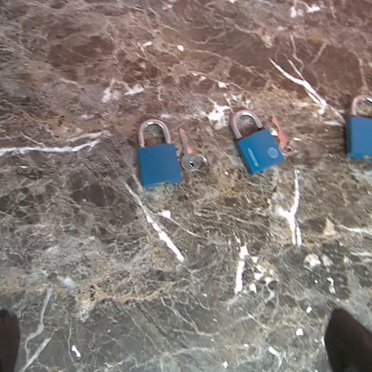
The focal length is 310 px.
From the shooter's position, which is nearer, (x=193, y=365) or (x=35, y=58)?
(x=193, y=365)

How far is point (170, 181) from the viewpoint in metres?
0.290

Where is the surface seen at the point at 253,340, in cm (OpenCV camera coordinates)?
(5.7, 12.2, 28.6)

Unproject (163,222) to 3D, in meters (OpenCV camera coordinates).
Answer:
(-0.022, 0.030, 0.293)

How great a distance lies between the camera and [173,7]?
0.345m

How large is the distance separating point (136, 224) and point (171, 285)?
59 millimetres

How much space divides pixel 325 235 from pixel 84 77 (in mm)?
284

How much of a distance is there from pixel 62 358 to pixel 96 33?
0.952 feet

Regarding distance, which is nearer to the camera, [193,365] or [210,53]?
[193,365]

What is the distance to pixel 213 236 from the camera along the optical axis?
0.298 meters

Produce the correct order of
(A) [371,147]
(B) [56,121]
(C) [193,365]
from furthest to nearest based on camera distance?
(A) [371,147] > (B) [56,121] > (C) [193,365]

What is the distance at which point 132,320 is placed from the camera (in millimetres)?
272

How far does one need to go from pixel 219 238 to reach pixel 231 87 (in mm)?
151

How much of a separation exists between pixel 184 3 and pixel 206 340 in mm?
330

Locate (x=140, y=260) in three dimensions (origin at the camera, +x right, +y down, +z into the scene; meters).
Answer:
(-0.042, 0.060, 0.282)

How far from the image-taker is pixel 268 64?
0.349 meters

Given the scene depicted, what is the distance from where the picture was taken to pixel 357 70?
369 mm

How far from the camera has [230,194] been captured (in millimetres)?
310

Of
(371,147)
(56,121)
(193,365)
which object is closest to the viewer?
(193,365)

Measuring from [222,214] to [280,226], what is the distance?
58mm

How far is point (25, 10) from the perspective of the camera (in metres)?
0.312

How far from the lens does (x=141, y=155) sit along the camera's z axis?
0.289 m
